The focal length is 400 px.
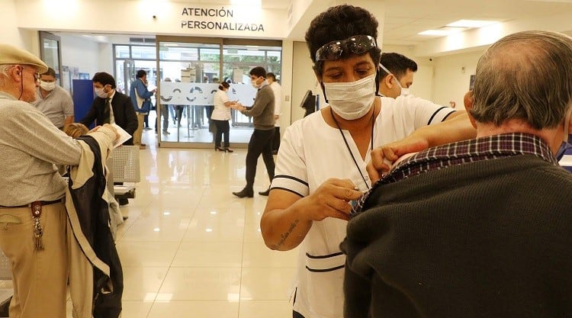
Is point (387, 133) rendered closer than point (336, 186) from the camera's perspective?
No

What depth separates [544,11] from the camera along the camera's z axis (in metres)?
6.64

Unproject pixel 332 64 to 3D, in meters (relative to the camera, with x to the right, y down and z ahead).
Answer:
(0.15, -0.30, 1.25)

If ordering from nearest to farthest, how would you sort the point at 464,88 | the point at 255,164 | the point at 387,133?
the point at 387,133 < the point at 255,164 < the point at 464,88

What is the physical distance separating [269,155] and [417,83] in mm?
9195

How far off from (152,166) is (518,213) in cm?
752

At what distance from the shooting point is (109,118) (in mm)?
4820

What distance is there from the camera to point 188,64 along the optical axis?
9.59 metres

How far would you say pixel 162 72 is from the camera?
9555 mm

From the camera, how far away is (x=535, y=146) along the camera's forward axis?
588 mm

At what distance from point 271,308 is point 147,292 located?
0.96 metres

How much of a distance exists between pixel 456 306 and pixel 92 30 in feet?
33.2

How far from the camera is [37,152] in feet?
6.31

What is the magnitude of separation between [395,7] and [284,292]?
5.05m

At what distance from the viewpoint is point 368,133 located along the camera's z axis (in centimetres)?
122

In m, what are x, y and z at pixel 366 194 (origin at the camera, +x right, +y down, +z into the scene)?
(0.15, 0.07, 0.75)

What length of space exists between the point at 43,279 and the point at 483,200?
2.23 metres

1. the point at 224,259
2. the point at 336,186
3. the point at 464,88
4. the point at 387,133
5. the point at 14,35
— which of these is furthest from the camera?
the point at 464,88

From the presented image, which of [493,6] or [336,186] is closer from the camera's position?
[336,186]

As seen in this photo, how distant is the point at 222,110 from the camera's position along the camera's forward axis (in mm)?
8867

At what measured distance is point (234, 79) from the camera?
9.68 metres

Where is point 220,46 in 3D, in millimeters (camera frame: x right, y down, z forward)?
(-1566, -2661, 9461)

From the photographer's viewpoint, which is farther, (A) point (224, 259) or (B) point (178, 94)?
(B) point (178, 94)
